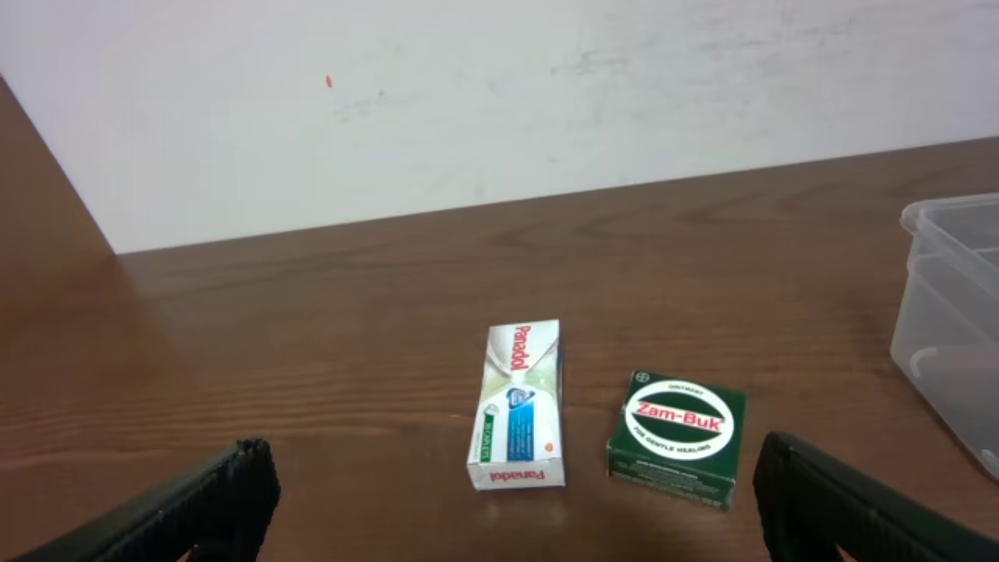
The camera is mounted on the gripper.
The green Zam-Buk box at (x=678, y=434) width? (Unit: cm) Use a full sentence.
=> The width across the green Zam-Buk box at (x=678, y=434) works out to 6.1 centimeters.
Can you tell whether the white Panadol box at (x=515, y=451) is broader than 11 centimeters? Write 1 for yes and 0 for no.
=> 0
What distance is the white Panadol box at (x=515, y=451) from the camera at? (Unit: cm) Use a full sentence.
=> The distance from the camera to the white Panadol box at (x=515, y=451) is 26.8 centimeters.
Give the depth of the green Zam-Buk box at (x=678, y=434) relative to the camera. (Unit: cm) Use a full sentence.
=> The depth of the green Zam-Buk box at (x=678, y=434) is 26.3 centimeters.
